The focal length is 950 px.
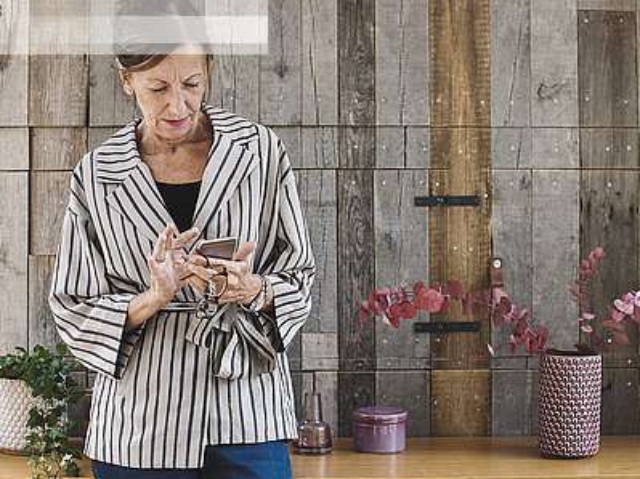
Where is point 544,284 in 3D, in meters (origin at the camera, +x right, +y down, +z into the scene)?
(0.65, 0.13, 2.72)

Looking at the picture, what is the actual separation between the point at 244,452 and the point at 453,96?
1.23 meters

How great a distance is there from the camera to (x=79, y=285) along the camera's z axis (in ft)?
7.13

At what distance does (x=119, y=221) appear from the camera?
2.17m

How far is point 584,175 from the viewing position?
107 inches

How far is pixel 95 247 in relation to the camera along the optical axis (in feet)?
7.21

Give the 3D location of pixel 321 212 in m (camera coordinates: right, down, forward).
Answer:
(0.01, -0.08, 2.72)

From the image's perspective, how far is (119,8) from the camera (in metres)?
2.59

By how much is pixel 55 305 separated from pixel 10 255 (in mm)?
616

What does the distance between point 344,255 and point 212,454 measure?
2.79ft

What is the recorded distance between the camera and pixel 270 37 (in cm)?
272

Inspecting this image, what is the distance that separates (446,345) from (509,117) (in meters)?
0.68

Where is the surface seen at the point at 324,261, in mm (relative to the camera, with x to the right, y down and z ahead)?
(14, 65, 2719)

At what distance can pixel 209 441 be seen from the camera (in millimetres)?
2040

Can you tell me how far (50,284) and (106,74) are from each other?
2.03 ft

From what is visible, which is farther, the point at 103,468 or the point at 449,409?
the point at 449,409

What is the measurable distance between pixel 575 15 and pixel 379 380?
3.94ft

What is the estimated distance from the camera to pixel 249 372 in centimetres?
211

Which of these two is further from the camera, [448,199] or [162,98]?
[448,199]

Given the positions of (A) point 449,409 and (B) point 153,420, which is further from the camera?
(A) point 449,409

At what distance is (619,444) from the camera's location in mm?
2594
